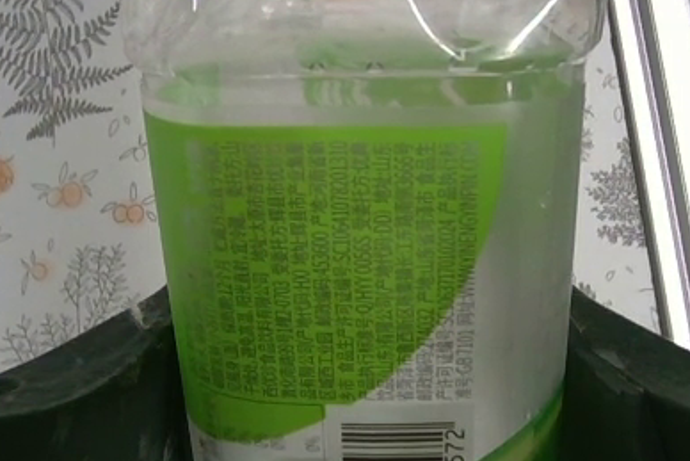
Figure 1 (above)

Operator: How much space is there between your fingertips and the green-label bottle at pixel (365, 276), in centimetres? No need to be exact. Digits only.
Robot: 8
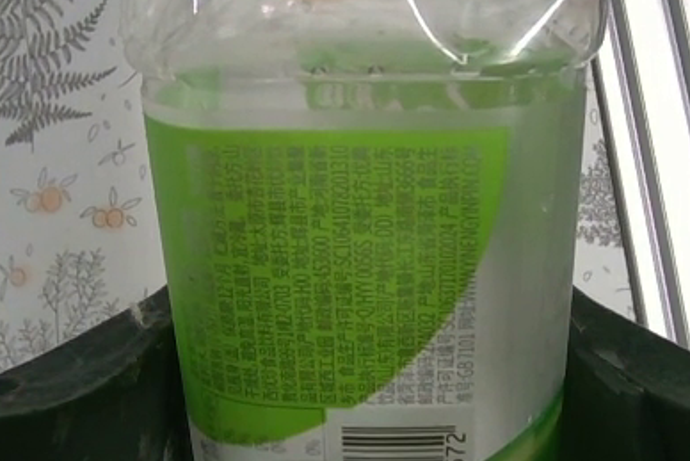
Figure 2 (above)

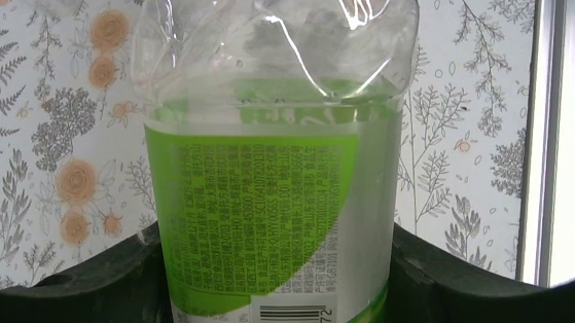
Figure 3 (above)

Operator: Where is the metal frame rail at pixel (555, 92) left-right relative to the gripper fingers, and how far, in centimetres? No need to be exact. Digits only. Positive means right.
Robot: 22
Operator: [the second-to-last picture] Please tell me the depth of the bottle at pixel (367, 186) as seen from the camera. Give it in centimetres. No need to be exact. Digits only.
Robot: 7
